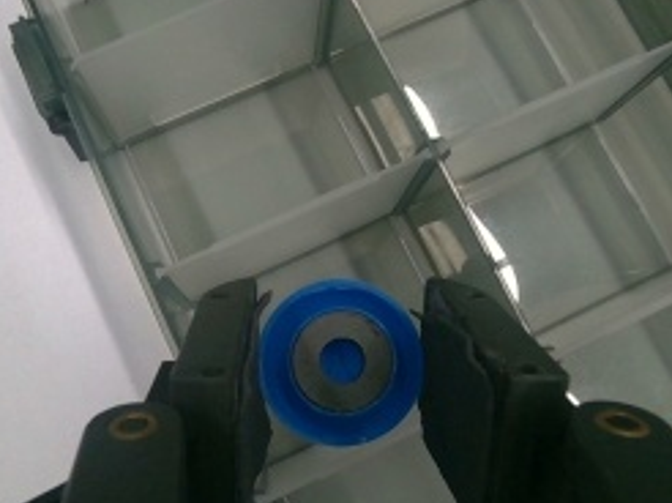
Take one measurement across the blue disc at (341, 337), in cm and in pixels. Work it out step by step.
Actual size ≈ 2.5 cm
Opposite edges: (341, 280), (341, 444)
Apparent size = 444 - 280 = 164 px
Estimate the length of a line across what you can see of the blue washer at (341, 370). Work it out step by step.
Actual size ≈ 2.5 cm
Opposite edges: (341, 280), (341, 444)
Apparent size = 444 - 280 = 164 px
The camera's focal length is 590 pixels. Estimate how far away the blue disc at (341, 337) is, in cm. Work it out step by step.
Depth = focal length × actual size / apparent size = 590 × 2.5 / 164 = 9.0 cm
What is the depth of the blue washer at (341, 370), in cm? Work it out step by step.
Depth = focal length × actual size / apparent size = 590 × 2.5 / 164 = 9.0 cm
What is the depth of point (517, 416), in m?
0.07
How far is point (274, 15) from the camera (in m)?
0.14
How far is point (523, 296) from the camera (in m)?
0.16
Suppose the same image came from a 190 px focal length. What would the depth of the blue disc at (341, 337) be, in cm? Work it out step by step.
Depth = focal length × actual size / apparent size = 190 × 2.5 / 164 = 2.9 cm
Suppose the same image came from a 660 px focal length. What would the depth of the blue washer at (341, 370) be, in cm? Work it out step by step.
Depth = focal length × actual size / apparent size = 660 × 2.5 / 164 = 10.1 cm
